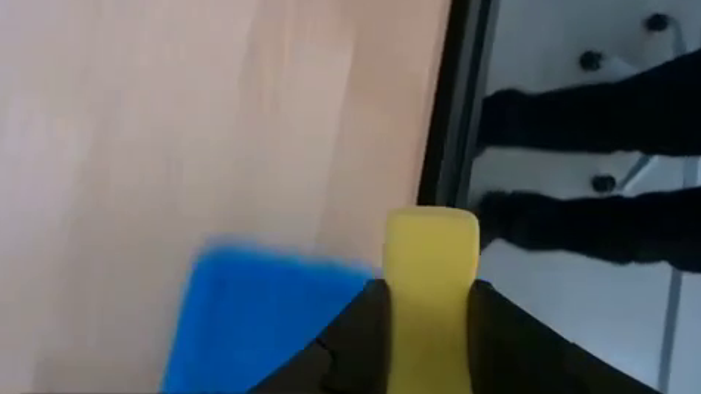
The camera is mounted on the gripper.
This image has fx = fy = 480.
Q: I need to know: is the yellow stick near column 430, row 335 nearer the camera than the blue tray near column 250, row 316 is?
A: Yes
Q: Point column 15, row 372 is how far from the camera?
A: Roughly 171 millimetres
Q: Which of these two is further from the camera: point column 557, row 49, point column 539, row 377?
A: Point column 557, row 49
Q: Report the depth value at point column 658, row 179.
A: Roughly 1511 millimetres
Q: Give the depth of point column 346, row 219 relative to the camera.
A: Roughly 228 millimetres
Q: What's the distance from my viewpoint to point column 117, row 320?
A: Roughly 185 millimetres
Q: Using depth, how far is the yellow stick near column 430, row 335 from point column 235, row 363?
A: Roughly 129 millimetres
